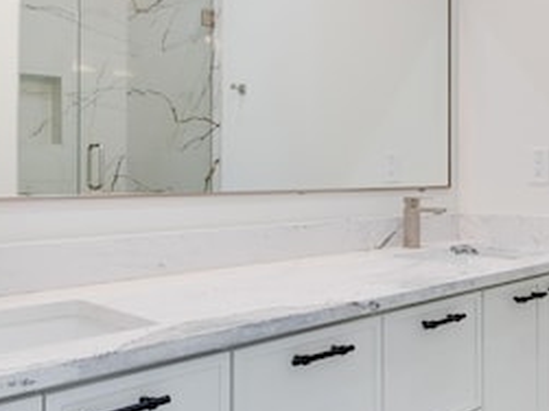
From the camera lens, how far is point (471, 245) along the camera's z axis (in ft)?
7.37

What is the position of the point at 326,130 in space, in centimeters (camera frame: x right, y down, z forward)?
(17, -24, 206)

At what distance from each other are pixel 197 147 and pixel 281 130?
290 mm

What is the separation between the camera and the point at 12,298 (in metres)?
1.40

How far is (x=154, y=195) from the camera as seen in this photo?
1674 mm

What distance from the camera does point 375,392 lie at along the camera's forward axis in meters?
1.39

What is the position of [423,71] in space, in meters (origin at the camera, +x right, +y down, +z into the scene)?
(0.54, -0.49, 2.34)

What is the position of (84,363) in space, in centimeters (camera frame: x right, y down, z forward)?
(-26, 22, 97)

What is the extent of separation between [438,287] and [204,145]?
28.0 inches

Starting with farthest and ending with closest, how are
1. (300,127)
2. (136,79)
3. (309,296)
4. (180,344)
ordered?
1. (300,127)
2. (136,79)
3. (309,296)
4. (180,344)

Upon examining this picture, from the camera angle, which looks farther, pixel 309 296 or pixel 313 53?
pixel 313 53

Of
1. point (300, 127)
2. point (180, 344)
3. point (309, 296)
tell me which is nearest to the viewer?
point (180, 344)

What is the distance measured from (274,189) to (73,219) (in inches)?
23.1

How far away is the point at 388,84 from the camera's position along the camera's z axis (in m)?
2.25

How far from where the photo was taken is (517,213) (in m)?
2.22

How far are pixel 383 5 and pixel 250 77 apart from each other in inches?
24.8

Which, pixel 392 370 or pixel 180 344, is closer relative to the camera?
pixel 180 344

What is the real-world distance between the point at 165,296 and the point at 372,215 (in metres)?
0.95

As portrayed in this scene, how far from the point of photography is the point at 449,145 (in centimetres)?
238

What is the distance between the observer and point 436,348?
4.94ft

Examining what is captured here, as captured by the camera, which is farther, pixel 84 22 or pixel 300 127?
pixel 300 127

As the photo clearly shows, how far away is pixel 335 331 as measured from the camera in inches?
51.4

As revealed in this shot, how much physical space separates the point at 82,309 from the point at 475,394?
937mm
